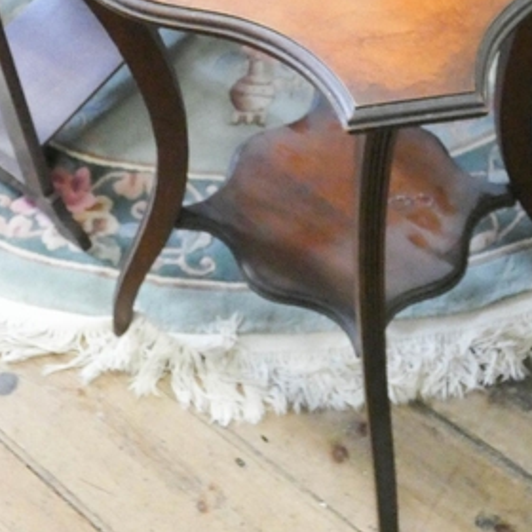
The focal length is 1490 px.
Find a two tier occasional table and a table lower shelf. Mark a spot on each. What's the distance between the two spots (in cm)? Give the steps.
Two tier occasional table: pixel (318, 12), depth ≈ 136.7 cm
Table lower shelf: pixel (322, 217), depth ≈ 185.2 cm
Difference across the image ≈ 22.8 cm
Depth difference = 185.2 - 136.7 = 48.5 cm
Straight-line distance = sqrt(difference across the image^2 + depth difference^2) = sqrt(22.8^2 + 48.5^2) = 53.6 cm
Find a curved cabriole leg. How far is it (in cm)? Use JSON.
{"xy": [377, 323], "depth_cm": 160.4}
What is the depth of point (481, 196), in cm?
184.3
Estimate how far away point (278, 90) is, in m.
2.267
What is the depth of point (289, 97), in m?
2.256
